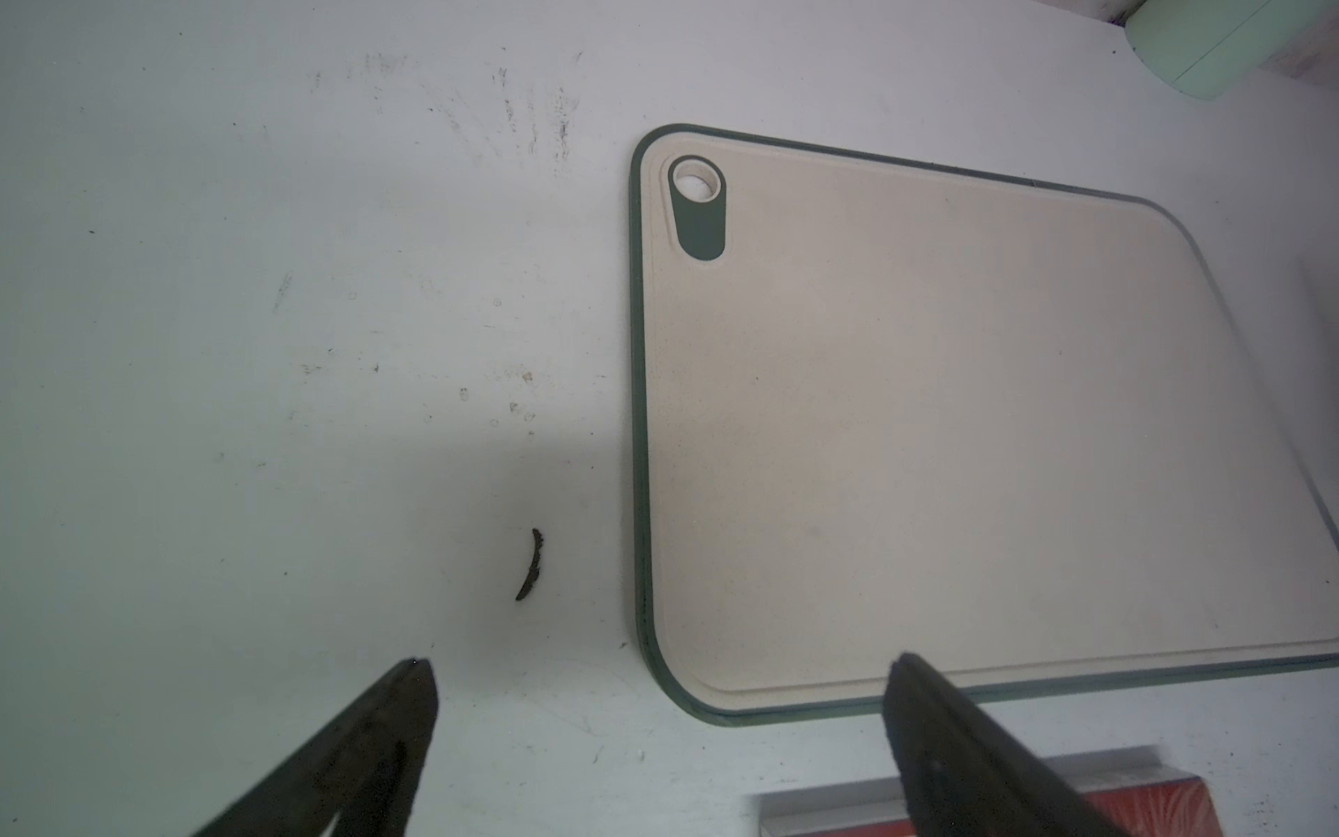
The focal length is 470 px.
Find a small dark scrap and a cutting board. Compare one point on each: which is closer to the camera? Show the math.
Small dark scrap: pixel (532, 573), depth ≈ 18.2 cm
Cutting board: pixel (964, 457), depth ≈ 23.7 cm
Depths: 18.2 < 23.7
Answer: small dark scrap
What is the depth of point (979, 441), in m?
0.242
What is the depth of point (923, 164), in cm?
30.7
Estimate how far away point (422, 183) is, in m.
0.232
